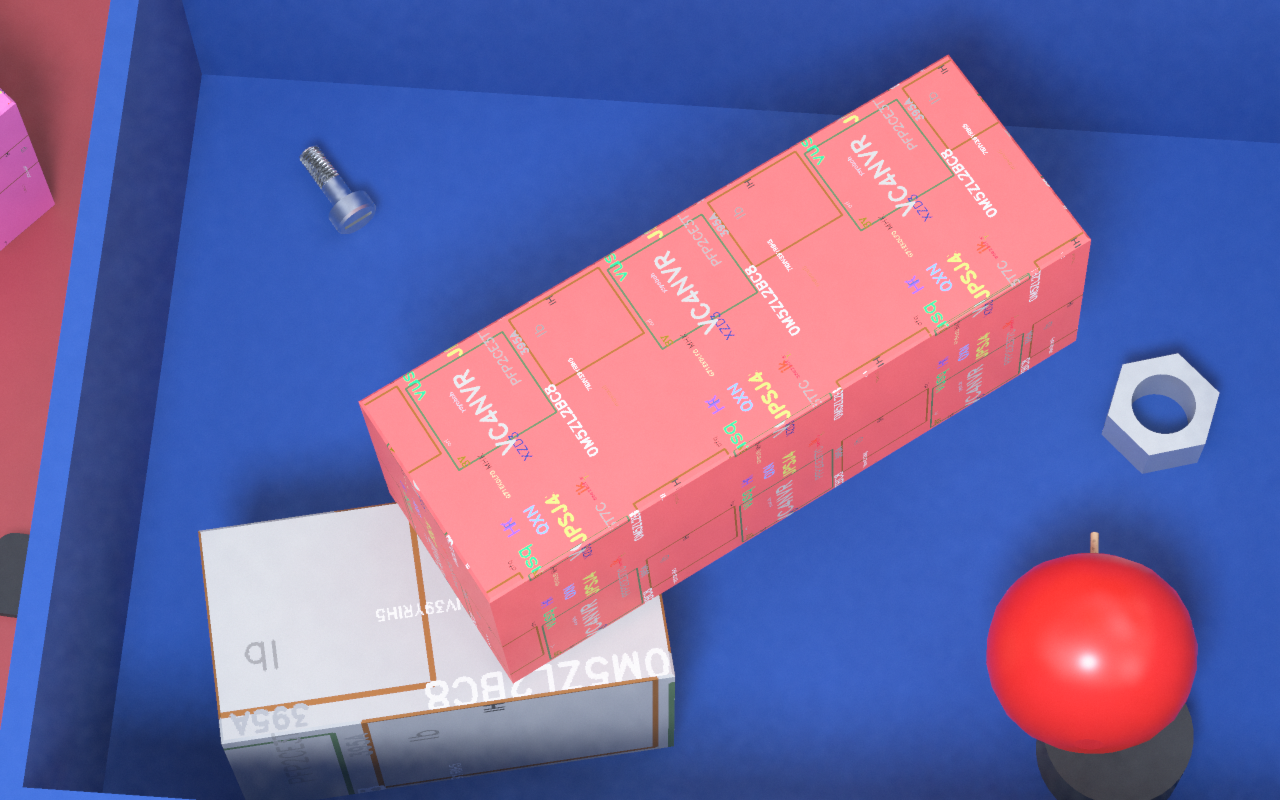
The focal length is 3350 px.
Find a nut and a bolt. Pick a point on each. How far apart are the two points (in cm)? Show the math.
Nut: at (1174, 386), depth ≈ 108.4 cm
Bolt: at (338, 193), depth ≈ 110.9 cm
Difference across the image ≈ 28.0 cm
Depth difference = 110.9 − 108.4 = 2.5 cm
Distance = √(difference across the image² + depth difference²) = √(28.0² + 2.5²) = 28.1 cm
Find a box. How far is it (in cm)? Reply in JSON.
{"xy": [400, 667], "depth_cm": 98.2}
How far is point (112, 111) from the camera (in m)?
1.003
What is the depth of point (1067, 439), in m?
1.087
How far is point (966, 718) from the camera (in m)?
1.052
